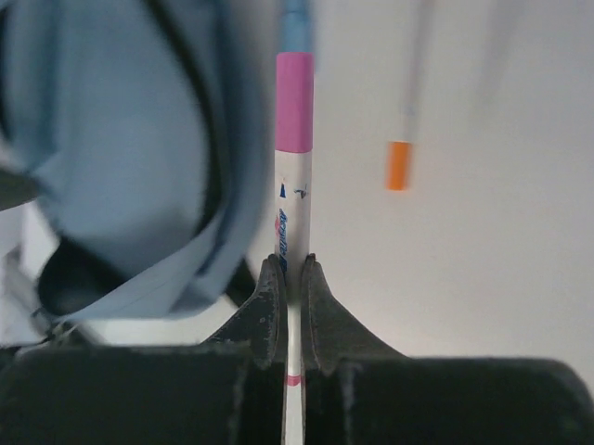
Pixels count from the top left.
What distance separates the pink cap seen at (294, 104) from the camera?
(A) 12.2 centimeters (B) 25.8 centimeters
A
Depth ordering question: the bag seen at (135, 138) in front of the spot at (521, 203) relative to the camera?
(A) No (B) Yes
A
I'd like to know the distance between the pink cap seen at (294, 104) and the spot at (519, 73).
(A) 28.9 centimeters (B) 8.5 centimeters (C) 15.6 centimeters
C
